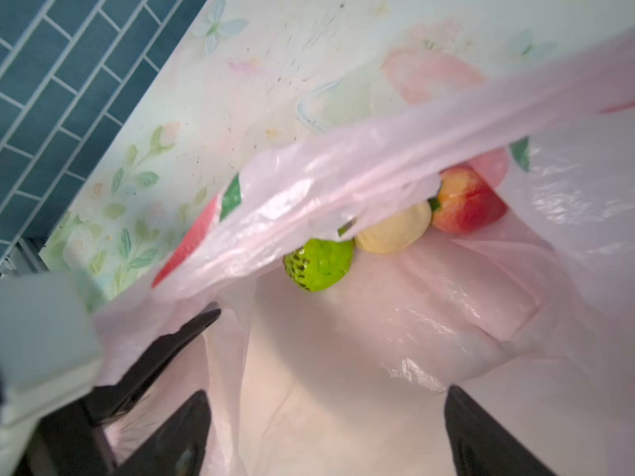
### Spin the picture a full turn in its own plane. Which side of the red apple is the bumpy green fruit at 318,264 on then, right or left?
left

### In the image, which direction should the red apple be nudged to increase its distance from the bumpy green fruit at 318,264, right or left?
right

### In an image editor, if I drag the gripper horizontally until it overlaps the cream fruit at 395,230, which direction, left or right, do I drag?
right

